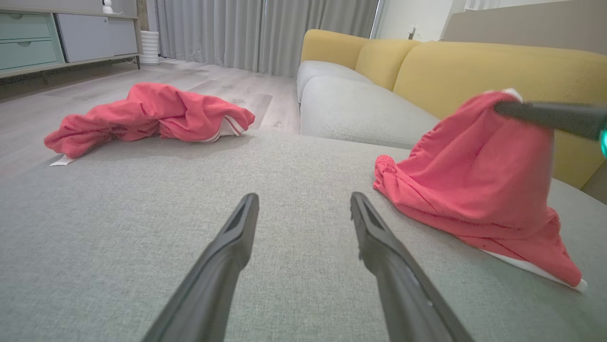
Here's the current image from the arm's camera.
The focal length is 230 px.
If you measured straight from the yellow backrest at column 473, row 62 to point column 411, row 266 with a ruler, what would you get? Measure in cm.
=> Approx. 117.3 centimeters
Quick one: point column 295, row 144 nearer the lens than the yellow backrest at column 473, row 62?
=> Yes
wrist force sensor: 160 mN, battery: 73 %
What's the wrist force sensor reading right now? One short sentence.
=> The wrist force sensor reads 160 mN.
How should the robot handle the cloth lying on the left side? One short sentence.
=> Pinch a fold or edge of the fabric gently and lift it slowly so it can unfold without snagging.
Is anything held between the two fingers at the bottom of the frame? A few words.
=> No, they're open and empty.
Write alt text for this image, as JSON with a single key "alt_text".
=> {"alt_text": "Robot gripper view of a grey and yellow sofa with two red fabric items, one lifted by another dark gripper at right"}
